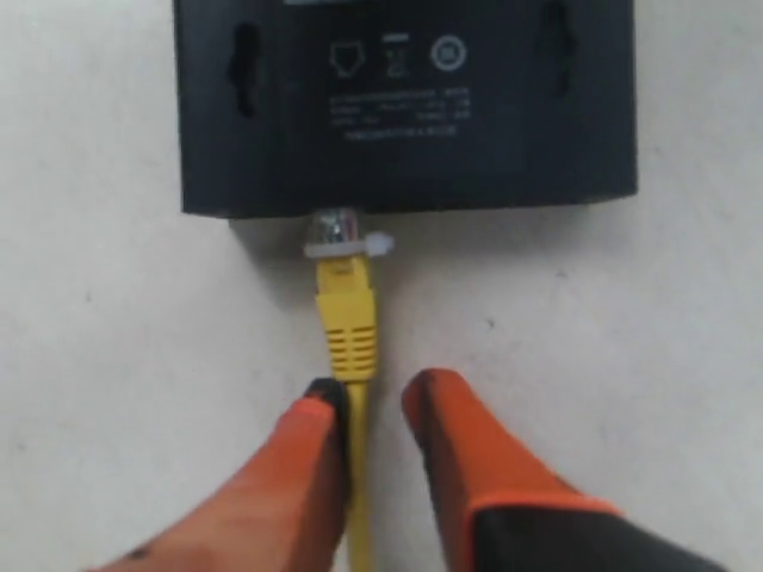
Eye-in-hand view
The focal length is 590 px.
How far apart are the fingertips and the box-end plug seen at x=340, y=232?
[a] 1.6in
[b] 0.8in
a
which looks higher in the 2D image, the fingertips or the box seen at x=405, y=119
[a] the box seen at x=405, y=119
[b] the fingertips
a
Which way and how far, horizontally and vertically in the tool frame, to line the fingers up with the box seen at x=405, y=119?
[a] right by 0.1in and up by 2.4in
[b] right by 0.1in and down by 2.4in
a
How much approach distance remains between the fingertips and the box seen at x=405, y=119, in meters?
0.008m.
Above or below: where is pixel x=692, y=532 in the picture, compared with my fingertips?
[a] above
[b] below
b
